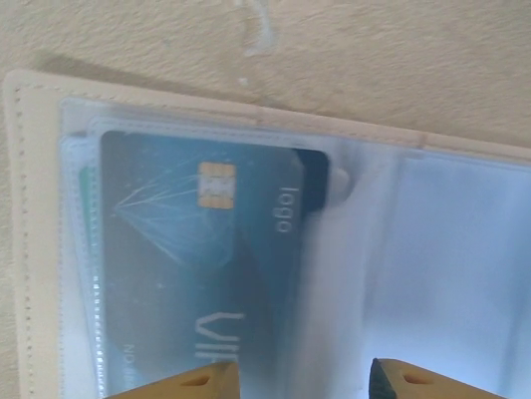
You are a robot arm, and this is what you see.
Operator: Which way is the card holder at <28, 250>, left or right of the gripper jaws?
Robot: Left.
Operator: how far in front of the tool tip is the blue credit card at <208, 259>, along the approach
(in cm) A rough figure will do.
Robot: 2 cm.
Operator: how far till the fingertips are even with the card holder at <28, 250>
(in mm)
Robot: 25 mm.
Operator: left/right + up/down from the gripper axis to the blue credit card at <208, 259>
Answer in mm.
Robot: Left by 25 mm; up by 22 mm.
